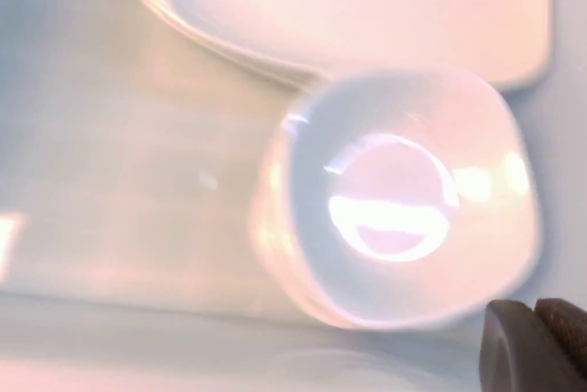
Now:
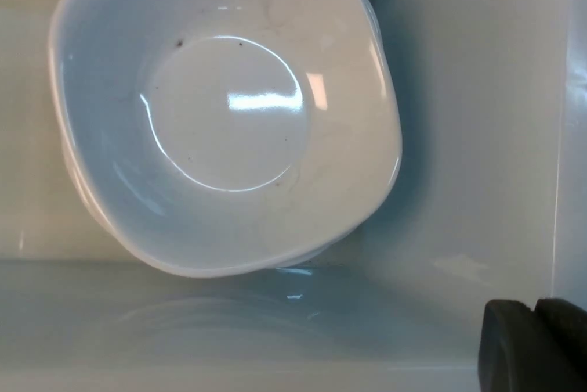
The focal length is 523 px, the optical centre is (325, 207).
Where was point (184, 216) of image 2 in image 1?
[355, 277]
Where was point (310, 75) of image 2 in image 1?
[456, 172]
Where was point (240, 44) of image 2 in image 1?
[402, 145]
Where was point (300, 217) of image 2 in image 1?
[448, 287]
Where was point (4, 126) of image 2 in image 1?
[187, 197]
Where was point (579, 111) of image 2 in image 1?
out of view
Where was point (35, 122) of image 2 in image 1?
[210, 195]
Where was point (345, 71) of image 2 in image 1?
[489, 171]
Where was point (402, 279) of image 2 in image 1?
hidden
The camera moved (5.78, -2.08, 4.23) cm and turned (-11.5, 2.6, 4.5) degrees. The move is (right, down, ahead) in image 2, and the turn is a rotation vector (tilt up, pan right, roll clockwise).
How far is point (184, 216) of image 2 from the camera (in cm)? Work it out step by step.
In image 1: (355, 277)
Lens distortion: small
Corrected for the turn = (355, 277) rotated by (11.5, -2.6, -4.5) degrees = (332, 170)
Shift in x = 332 - 184 = 148 px
Pixels from centre = 332 - 325 = 7 px
Depth = (focal length · move right - pixels from centre · move ahead) / shift = (523 · 5.78 - 7 · 4.23) / 148 = (3022.94 - 29.61) / 148 = 2993.33 / 148 = 20.2 cm
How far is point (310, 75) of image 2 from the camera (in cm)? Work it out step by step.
In image 1: (456, 172)
Lens distortion: small
Corrected for the turn = (456, 172) rotated by (11.5, -2.6, -4.5) degrees = (428, 55)
Shift in x = 428 - 310 = 118 px
Pixels from centre = 428 - 325 = 103 px
Depth = (focal length · move right - pixels from centre · move ahead) / shift = (523 · 5.78 - 103 · 4.23) / 118 = (3022.94 - 435.69) / 118 = 2587.25 / 118 = 21.9 cm
